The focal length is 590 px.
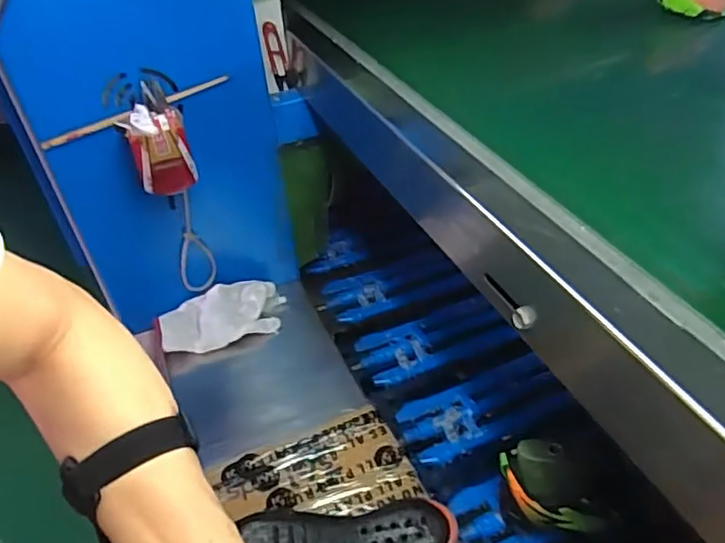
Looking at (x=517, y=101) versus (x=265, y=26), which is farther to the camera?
(x=517, y=101)

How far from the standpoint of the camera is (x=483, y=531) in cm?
66.6

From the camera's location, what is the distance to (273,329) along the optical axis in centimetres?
87.9

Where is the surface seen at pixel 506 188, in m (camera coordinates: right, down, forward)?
(0.113, -0.065, 0.465)

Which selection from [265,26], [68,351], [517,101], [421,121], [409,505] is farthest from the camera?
[517,101]

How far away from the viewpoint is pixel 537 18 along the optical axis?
0.88m

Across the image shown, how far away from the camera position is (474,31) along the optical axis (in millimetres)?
896

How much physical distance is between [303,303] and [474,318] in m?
0.27

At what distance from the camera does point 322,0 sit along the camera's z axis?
0.83 meters

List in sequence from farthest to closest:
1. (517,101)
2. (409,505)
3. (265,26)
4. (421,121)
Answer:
(517,101) > (265,26) > (409,505) > (421,121)

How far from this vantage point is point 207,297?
891 millimetres

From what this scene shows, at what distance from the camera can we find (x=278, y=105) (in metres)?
0.79

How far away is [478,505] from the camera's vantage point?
0.70 m

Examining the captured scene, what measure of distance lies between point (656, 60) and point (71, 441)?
0.79m

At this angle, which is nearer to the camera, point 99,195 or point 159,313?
point 99,195

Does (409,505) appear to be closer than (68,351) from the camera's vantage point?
No

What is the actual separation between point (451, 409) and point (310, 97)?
45.4 centimetres

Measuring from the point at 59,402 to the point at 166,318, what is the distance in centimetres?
52.5

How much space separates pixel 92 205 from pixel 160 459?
1.707ft

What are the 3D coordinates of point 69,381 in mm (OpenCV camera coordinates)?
(-173, 65, 352)

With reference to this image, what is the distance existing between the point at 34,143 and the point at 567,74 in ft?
2.52

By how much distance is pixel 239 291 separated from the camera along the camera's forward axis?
2.950 feet

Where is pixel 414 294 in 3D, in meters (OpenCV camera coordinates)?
(0.085, 0.038, 0.976)
